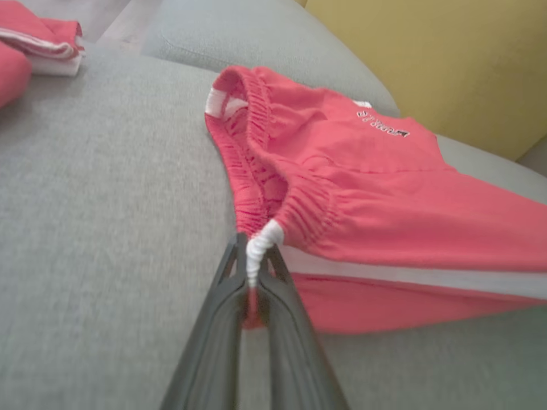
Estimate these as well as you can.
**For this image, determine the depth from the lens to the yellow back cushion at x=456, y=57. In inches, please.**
Maybe 23.7 in.

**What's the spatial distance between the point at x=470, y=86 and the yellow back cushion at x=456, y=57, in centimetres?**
roughly 7.4 cm

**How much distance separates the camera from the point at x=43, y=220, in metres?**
Around 0.119 m.

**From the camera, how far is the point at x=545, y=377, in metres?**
I'd estimate 0.168 m.

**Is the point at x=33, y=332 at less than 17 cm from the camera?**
Yes.

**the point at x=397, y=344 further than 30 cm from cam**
No.

